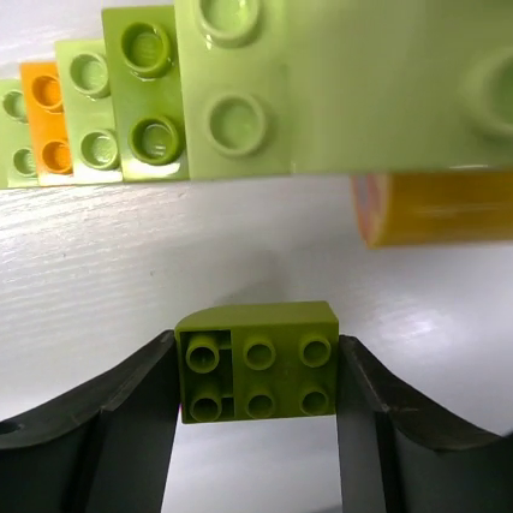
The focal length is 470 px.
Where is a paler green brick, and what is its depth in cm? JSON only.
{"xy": [83, 69], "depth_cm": 10.4}
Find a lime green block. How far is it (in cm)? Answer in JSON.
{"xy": [256, 361], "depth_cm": 12.8}
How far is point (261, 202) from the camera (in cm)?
17.3
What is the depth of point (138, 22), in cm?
8.3
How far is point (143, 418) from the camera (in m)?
0.08
